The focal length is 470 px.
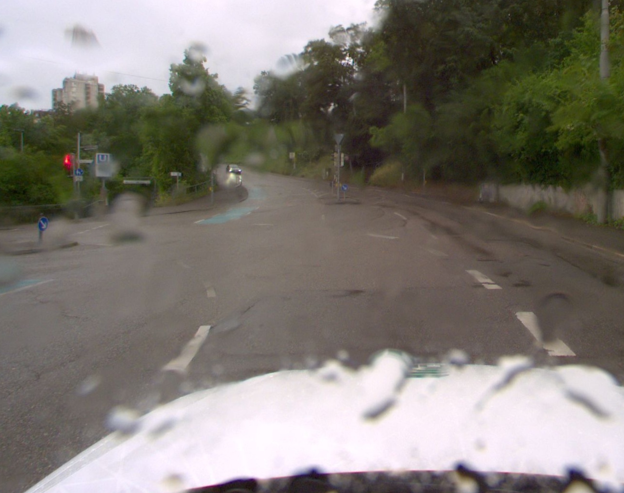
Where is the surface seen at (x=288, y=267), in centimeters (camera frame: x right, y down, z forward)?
(-36, 37, 928)

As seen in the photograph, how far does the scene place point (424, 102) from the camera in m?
32.0

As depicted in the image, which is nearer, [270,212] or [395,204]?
[270,212]

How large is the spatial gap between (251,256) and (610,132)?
10.7 meters

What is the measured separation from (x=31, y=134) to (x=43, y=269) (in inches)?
2918

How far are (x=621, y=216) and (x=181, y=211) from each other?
22.2 metres

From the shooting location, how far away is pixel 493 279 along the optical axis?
24.0ft

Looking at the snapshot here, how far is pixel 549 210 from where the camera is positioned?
18.5 meters

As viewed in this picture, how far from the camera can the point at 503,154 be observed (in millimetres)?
20548

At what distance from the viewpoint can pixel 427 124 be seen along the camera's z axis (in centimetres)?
3207

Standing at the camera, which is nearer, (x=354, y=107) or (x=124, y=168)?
(x=354, y=107)

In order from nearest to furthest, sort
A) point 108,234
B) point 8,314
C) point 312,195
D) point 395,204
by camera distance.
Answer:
1. point 8,314
2. point 108,234
3. point 395,204
4. point 312,195

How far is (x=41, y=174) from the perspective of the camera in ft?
92.3

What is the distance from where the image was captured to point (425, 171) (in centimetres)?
3236

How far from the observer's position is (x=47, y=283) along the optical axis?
9.48 m

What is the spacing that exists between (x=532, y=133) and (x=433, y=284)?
46.9 feet

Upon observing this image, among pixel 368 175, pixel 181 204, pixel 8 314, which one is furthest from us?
pixel 368 175

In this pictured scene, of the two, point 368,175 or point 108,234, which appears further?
point 368,175

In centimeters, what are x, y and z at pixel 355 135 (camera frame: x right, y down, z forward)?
(496, -1201, 5048)

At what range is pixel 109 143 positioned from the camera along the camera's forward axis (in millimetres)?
82243

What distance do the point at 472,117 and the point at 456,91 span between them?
289 inches

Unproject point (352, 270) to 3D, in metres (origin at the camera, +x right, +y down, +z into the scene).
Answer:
(0.79, 0.41, 8.58)

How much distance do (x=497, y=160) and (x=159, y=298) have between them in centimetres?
2126
